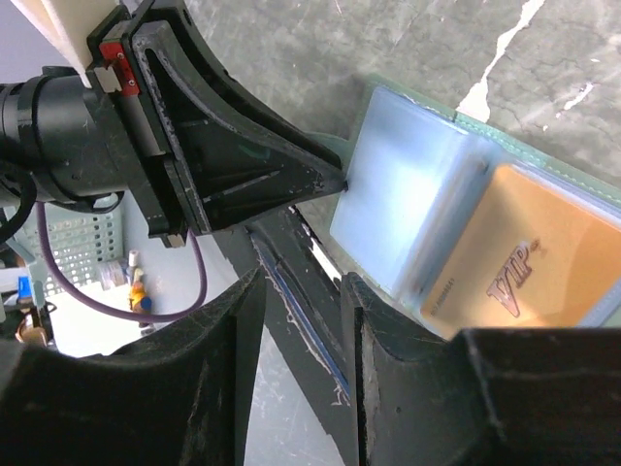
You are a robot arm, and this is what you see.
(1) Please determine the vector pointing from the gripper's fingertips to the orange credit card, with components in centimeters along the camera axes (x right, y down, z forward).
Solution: [8.6, -0.5, -0.3]
